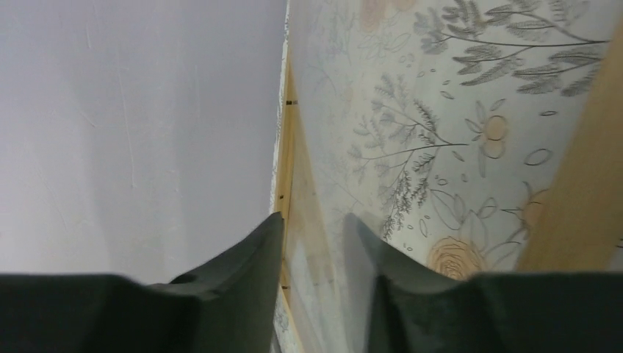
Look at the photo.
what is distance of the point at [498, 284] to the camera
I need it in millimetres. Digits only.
33

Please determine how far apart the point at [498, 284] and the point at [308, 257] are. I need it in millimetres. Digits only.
323

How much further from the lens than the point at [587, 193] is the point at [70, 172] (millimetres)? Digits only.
372

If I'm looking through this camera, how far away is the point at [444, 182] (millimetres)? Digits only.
156

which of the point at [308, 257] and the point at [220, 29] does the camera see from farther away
point at [220, 29]

